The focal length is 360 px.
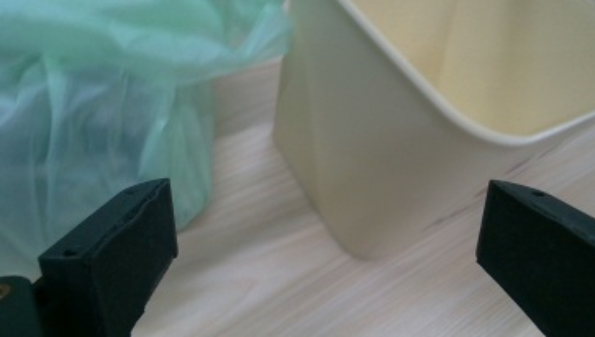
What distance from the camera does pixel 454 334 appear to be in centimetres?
22.9

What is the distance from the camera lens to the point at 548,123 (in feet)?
0.79

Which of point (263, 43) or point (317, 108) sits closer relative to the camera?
point (263, 43)

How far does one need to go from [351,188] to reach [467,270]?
123 mm

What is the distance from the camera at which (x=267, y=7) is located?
18.5 cm

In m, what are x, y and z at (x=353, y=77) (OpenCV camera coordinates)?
(0.026, -0.043, 0.169)

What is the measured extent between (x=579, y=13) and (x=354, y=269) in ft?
0.68

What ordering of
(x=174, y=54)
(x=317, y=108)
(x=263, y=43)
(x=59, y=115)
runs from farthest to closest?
(x=317, y=108) → (x=263, y=43) → (x=174, y=54) → (x=59, y=115)

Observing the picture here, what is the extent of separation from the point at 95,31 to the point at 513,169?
337 mm

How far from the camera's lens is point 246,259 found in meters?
0.23

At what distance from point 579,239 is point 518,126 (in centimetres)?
23.1

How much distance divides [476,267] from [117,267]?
26.1 centimetres

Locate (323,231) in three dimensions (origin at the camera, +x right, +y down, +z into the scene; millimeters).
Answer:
(19, 45, 253)

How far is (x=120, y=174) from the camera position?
16.8 centimetres

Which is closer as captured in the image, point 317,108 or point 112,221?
point 112,221

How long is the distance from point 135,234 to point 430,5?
0.28 meters

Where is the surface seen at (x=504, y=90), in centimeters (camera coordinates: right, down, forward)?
(15.3, -5.8, 26.5)

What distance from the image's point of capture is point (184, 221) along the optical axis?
212 mm

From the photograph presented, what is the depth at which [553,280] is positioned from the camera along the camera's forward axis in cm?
6.8

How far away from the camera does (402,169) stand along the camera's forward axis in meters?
0.17

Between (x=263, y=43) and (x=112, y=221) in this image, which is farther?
(x=263, y=43)

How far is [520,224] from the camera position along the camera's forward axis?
0.248 ft

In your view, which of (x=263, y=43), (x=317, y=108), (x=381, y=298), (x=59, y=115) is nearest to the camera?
(x=59, y=115)
